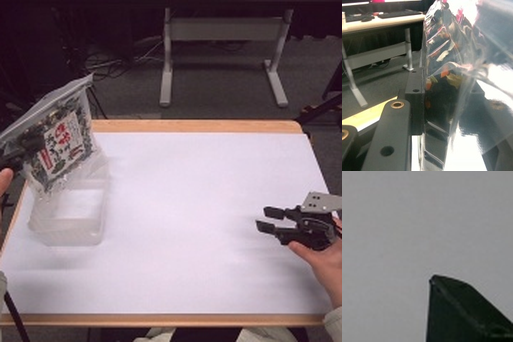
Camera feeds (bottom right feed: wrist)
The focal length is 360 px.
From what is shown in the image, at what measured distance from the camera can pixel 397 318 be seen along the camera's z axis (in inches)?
8.81

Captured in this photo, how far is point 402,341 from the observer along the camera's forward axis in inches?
8.32

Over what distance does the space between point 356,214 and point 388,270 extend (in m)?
0.071

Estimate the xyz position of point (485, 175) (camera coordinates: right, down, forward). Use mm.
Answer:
(50, -73, 353)

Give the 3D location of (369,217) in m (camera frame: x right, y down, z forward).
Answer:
(-0.048, -0.032, 0.295)

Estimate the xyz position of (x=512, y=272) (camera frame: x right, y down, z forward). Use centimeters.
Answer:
(5.5, 1.1, 26.3)

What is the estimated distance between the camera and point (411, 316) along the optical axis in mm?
226

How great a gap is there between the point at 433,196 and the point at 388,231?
61 millimetres

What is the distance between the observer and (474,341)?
0.080 metres

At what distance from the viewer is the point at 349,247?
0.876ft

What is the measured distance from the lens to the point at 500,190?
13.24 inches

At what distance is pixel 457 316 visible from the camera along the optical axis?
88mm

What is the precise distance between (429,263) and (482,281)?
1.46 inches

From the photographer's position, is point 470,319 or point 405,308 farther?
point 405,308

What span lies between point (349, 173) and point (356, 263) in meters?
0.126

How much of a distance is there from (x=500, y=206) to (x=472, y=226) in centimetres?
3.6

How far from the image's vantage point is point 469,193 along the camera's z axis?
1.083 ft

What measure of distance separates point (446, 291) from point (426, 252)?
0.175 meters

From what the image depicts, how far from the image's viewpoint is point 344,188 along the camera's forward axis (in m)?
0.324

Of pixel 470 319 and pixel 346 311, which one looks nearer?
pixel 470 319
